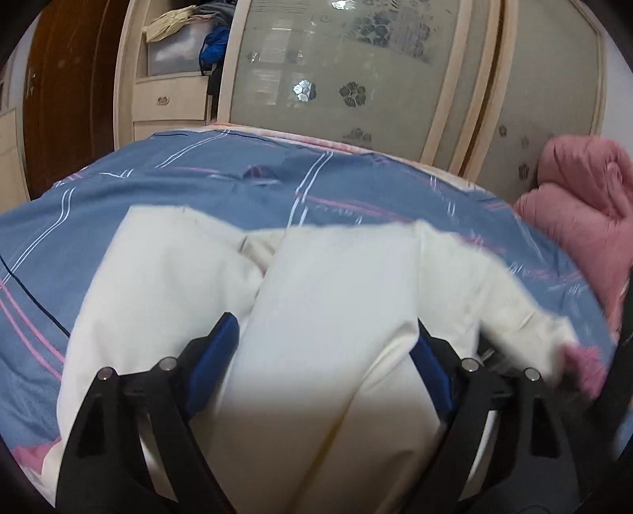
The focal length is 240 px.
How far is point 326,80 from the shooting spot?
685 millimetres

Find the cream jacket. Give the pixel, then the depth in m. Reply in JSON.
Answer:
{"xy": [317, 301], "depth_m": 0.095}

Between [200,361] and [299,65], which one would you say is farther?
[299,65]

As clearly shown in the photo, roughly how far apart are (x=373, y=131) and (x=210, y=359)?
88.9 cm

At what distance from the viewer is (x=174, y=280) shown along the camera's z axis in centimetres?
9.6

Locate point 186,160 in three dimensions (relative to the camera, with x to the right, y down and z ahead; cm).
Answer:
(-24.0, -16.9, 38.2)

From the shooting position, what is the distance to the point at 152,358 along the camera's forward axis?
0.225 ft

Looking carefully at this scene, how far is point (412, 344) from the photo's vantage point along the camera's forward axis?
8.0 cm

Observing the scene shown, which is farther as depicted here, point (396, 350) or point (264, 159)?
point (264, 159)

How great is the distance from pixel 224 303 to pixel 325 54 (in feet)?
2.86

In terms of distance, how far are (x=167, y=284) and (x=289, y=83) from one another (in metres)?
0.85

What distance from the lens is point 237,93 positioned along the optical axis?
0.72 m

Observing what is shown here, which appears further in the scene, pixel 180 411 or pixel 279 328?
pixel 279 328

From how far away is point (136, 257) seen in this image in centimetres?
9.8

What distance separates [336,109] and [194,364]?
876 millimetres

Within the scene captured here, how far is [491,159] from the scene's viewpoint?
0.77 metres

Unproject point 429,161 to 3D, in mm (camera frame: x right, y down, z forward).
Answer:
(436, -345, 820)

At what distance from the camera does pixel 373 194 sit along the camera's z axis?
1.420 ft
